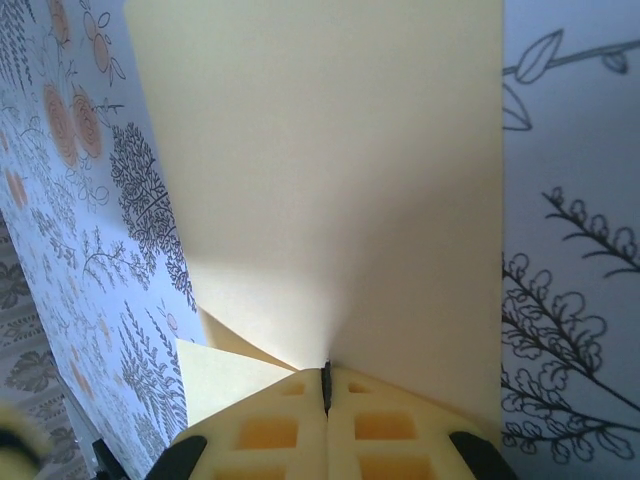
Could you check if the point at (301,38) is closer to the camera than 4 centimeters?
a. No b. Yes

a

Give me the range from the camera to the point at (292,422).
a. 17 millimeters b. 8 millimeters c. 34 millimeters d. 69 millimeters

d

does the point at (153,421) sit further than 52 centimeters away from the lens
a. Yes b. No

b

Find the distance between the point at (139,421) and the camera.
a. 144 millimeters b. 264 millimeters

b

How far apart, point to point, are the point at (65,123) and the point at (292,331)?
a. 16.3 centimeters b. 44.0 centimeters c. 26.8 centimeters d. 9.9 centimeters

a

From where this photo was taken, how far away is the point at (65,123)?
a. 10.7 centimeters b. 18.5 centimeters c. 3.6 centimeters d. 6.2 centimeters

b

